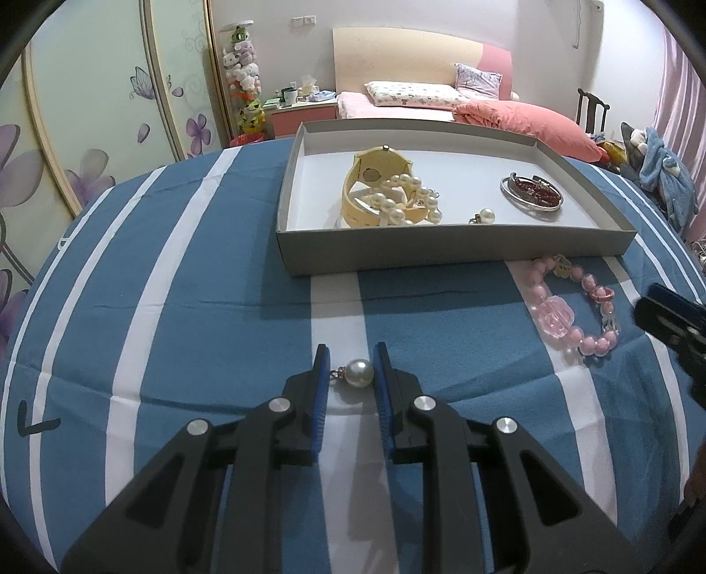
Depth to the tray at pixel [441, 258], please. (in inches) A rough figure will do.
~6 in.

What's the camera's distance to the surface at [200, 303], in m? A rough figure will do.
~0.15 m.

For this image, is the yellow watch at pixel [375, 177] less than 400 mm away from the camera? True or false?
True.

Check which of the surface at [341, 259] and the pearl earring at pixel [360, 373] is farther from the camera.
The surface at [341, 259].

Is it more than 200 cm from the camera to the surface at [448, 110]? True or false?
False.

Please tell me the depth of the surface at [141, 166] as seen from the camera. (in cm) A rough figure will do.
~82 cm.

